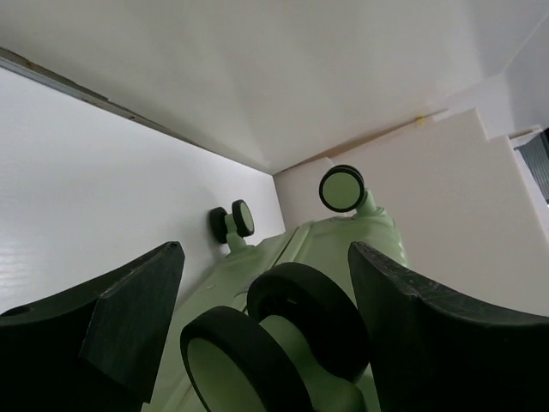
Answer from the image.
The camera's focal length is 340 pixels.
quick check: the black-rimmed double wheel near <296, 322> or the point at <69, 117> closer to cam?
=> The closer one is the black-rimmed double wheel near <296, 322>.
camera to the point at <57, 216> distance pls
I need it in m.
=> The camera is 0.263 metres from the point at <57, 216>.
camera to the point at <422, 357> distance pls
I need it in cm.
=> It's roughly 7.4 centimetres from the lens.
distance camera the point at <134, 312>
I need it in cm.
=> Maybe 9.9 centimetres.
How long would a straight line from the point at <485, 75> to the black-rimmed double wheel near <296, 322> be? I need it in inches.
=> Looks like 28.4 inches.
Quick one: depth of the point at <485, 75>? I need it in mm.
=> Around 641 millimetres.
